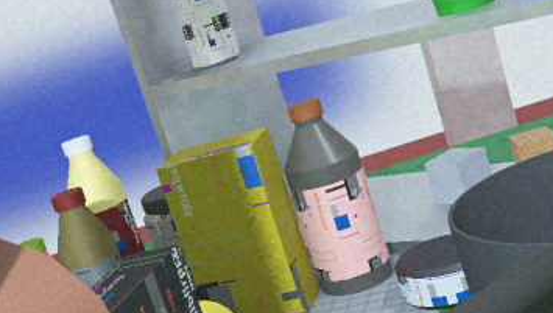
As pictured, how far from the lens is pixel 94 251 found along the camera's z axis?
0.87 m

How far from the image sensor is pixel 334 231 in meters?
0.87

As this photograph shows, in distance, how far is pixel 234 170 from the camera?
83.3cm

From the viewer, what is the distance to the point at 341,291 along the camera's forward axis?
2.905ft

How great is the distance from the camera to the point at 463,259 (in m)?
0.61

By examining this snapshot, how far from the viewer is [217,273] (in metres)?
0.86
